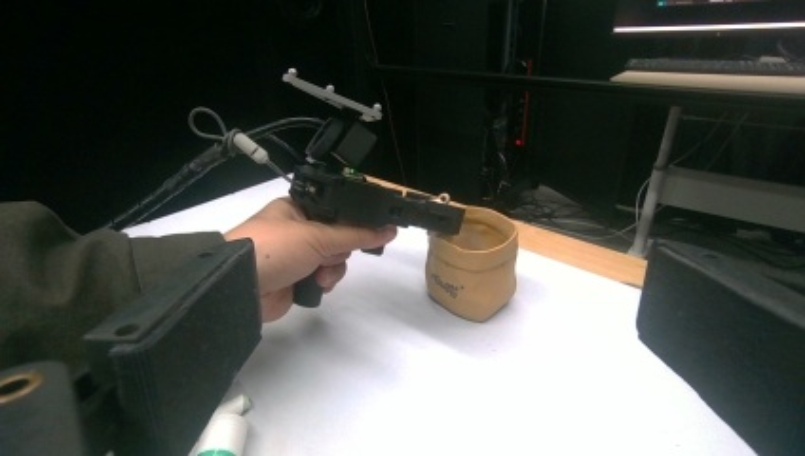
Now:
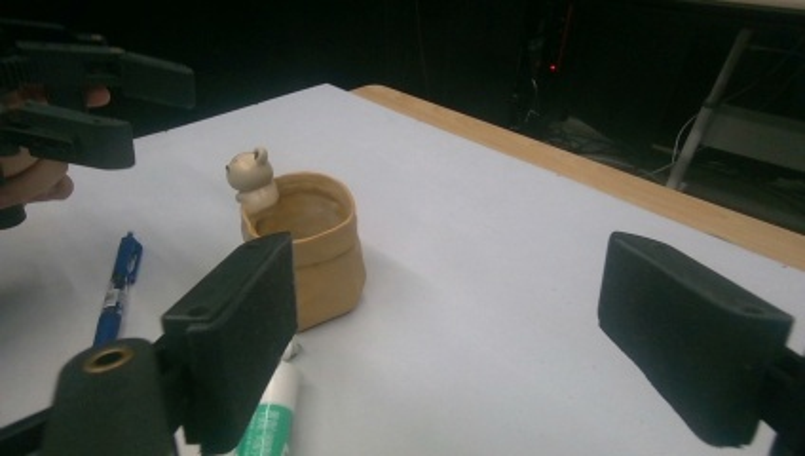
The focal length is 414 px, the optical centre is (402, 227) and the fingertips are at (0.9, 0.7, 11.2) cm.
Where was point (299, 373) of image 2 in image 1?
[248, 425]
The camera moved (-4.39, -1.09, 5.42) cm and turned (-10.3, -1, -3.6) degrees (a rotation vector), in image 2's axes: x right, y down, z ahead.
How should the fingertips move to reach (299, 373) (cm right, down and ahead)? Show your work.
Same point in image 1: (248, 425)
Lens distortion: small
With the camera's turn undone = (248, 425) rotated by (10.3, 1, 3.6) degrees = (257, 330)
Parallax in y = 330 - 373 = -43 px
Pixels from centre = 330 - 227 = 103 px
Depth = (focal length × move down - pixels from centre × move ahead) / parallax = (414 × (-1.09) - 103 × 5.42) / (-43) = (-451.26 - 558.26) / (-43) = -1009.52 / (-43) = 23.5 cm
Right of the camera = (x - centre x) × depth / focal length = (299 - 402) × 23.5 / 414 = -5.8 cm
Down from the camera = (y - centre y) × depth / focal length = (373 - 227) × 23.5 / 414 = 8.3 cm
From the fingertips = (right, down, depth) - fingertips = (-5.8, 8.3, 23.5) - (0.9, 0.7, 11.2) = (-6.7, 7.6, 12.3) cm
Between the fingers? no
